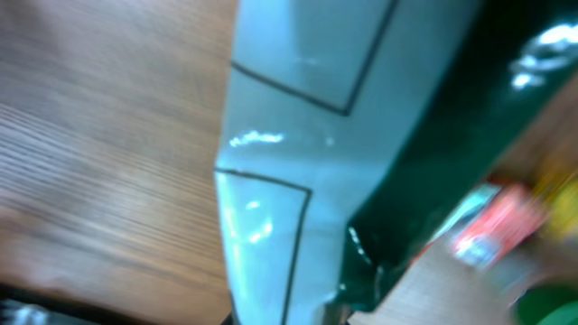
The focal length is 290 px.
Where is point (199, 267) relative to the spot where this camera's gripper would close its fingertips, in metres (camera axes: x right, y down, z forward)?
(-0.098, 0.084, 0.233)

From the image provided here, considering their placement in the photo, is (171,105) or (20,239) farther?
(20,239)

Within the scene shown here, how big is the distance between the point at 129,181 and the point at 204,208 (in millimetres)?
79

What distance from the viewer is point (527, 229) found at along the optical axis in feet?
0.866

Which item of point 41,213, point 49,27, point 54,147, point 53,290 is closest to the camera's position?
point 49,27

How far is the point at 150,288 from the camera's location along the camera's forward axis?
343 millimetres

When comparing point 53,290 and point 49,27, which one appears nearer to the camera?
point 49,27

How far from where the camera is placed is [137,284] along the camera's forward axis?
0.342 metres

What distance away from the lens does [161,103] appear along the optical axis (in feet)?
0.856

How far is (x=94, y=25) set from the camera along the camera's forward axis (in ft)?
0.786

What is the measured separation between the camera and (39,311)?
35.3 centimetres

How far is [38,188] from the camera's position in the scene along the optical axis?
300mm

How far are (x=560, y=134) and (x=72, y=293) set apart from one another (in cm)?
54.3

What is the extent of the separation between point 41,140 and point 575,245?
1.779ft

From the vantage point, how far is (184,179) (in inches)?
11.34

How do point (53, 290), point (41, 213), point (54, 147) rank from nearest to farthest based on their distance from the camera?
1. point (54, 147)
2. point (41, 213)
3. point (53, 290)

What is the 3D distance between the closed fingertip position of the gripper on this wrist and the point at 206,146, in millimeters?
201

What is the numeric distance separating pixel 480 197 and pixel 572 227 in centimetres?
10.6

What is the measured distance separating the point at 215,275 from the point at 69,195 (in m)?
0.176

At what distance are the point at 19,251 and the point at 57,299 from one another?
0.244 feet

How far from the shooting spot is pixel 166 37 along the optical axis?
24.1 centimetres

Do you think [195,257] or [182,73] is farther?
[195,257]

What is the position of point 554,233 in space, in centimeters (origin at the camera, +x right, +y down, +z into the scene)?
(26.7, 7.1, 28.8)

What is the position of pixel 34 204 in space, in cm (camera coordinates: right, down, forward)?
(-26.7, 4.5, 30.7)

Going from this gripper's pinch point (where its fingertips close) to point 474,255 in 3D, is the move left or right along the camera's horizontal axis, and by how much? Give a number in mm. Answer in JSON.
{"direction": "right", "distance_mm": 177}

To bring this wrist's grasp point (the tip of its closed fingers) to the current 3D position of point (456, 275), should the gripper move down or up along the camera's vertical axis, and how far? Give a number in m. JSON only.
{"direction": "down", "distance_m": 0.089}

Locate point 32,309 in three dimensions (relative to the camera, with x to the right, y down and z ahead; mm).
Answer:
(-308, 179, 353)
